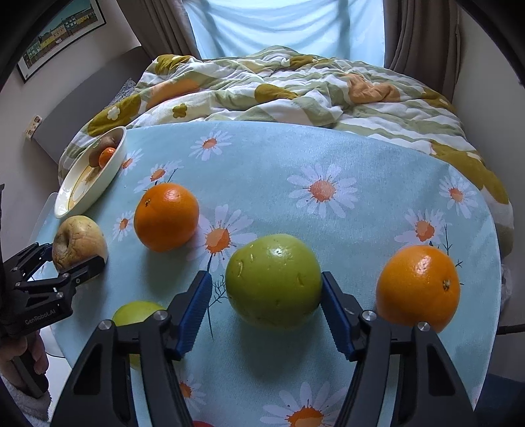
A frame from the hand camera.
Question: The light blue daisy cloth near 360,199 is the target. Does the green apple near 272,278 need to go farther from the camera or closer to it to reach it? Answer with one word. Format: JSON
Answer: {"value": "farther"}

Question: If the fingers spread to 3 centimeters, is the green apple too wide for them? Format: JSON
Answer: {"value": true}

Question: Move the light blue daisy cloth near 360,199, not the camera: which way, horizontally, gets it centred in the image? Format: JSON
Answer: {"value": "left"}

